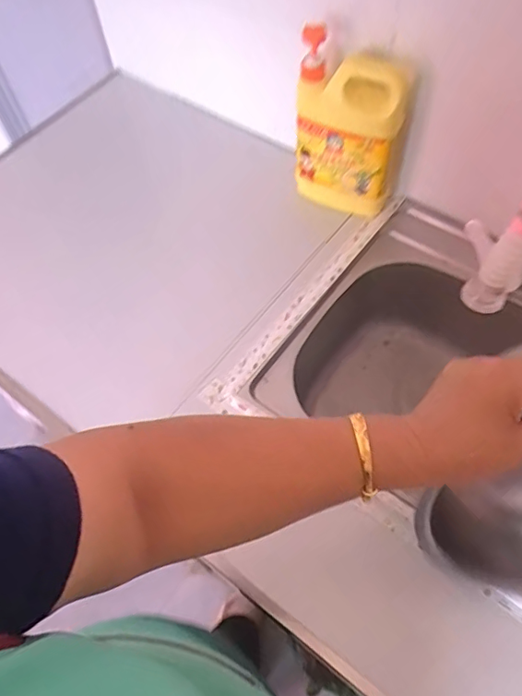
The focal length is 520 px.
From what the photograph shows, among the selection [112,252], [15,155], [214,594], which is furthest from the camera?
[112,252]

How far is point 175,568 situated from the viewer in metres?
1.217

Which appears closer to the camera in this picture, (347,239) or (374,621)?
(374,621)

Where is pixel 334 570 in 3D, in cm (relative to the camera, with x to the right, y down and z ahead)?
(9.5, 28.8, 67.8)

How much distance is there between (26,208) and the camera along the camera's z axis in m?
1.055

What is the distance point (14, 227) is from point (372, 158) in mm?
738

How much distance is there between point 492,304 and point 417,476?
0.266 meters

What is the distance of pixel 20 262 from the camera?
3.721 ft

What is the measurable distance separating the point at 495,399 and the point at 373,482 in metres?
0.094

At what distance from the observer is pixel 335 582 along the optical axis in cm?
67.6

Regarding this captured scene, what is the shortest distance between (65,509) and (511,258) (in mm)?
437

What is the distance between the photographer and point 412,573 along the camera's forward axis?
2.163ft

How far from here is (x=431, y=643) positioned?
2.074ft

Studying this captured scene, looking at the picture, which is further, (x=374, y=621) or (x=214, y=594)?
(x=214, y=594)

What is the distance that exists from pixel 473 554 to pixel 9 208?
0.977m

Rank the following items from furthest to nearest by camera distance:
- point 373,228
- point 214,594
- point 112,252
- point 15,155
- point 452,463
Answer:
point 112,252, point 214,594, point 15,155, point 373,228, point 452,463

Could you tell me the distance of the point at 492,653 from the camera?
1.967 feet

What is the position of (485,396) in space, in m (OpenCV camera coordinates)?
(0.143, 0.031, 0.334)

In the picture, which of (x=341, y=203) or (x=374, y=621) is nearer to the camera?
(x=374, y=621)

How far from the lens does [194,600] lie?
1211 millimetres

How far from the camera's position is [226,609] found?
3.768 ft

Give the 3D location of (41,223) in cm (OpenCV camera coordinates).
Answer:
(-47.7, -26.9, 113.6)

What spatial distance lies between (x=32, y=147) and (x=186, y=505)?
95.9cm
